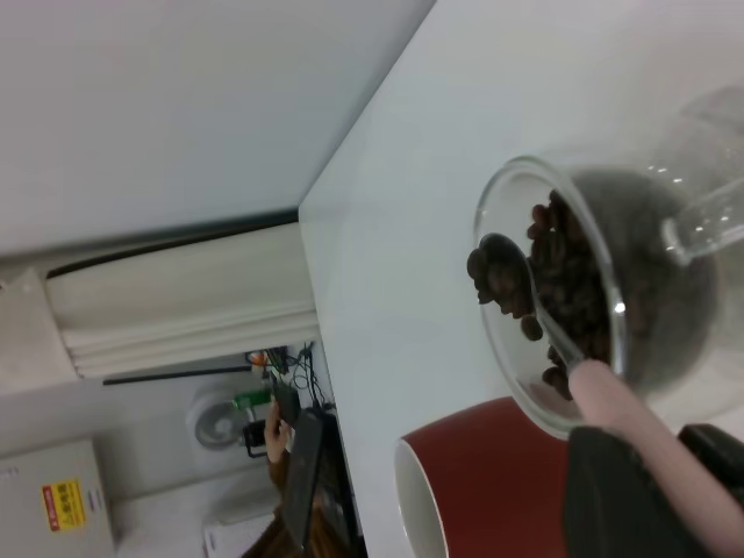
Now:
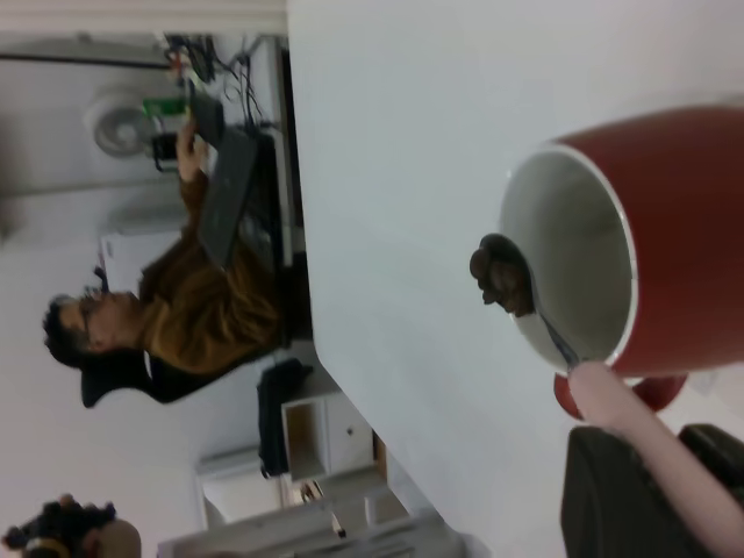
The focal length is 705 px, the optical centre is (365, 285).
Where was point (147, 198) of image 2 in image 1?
[244, 484]
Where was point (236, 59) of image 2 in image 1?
[301, 354]
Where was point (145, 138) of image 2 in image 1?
[238, 429]
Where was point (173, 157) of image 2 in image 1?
[262, 443]
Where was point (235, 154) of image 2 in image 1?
[306, 435]
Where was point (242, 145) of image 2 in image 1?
[311, 427]
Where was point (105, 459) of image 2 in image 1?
out of view
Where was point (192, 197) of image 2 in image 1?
[280, 477]
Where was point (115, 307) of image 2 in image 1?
out of view
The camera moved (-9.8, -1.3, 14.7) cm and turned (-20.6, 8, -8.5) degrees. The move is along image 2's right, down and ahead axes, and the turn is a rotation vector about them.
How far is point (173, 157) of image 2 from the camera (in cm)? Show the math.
Same point in image 1: (262, 443)
Lens distortion: small
Without the rotation = (262, 443) rotated by (20.6, -8, 8.5) degrees = (156, 163)
Disparity in x = 156 - 173 = -17 px
Pixels from centre = 156 - 365 = -209 px
Depth = (focal length × move right - pixels from centre × move ahead) / disparity = (705 × (-9.8) - (-209) × 14.7) / (-17) = (-6909 - (-3072.3)) / (-17) = -3836.7 / (-17) = 225.7 cm
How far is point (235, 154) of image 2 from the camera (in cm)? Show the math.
Same point in image 1: (306, 435)
Lens distortion: small
Without the rotation = (306, 435) rotated by (20.6, -8, 8.5) degrees = (202, 161)
Disparity in x = 202 - 235 = -33 px
Pixels from centre = 202 - 365 = -163 px
Depth = (focal length × move right - pixels from centre × move ahead) / disparity = (705 × (-9.8) - (-163) × 14.7) / (-33) = (-6909 - (-2396.1)) / (-33) = -4512.9 / (-33) = 136.8 cm
